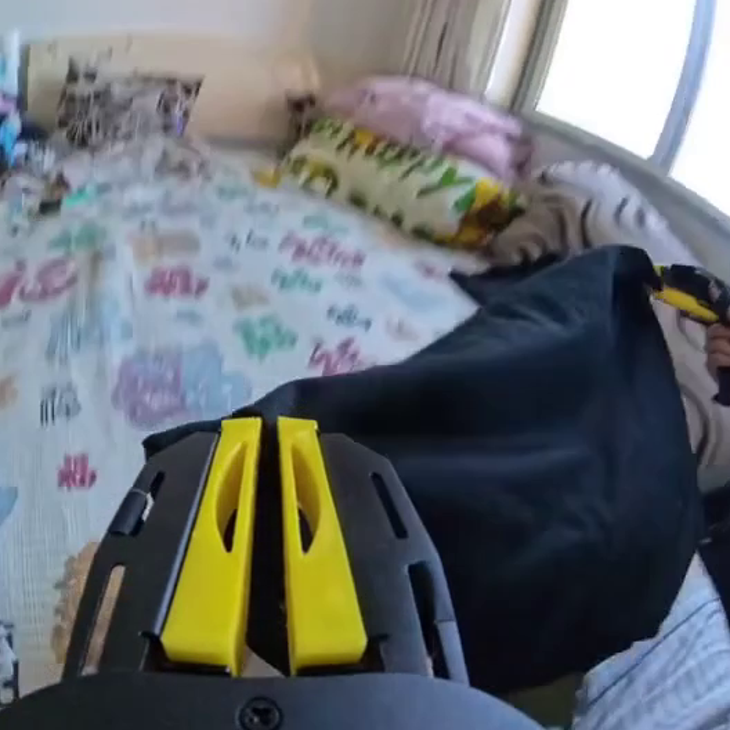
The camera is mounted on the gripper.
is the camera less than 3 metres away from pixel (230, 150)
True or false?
true
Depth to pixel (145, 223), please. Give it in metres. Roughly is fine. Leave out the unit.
1.1
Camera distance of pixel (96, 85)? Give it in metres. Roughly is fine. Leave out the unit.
1.5
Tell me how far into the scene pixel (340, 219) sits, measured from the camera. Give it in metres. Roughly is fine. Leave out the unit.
1.6
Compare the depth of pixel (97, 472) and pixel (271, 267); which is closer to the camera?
pixel (97, 472)
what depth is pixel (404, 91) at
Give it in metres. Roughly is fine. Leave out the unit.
1.8
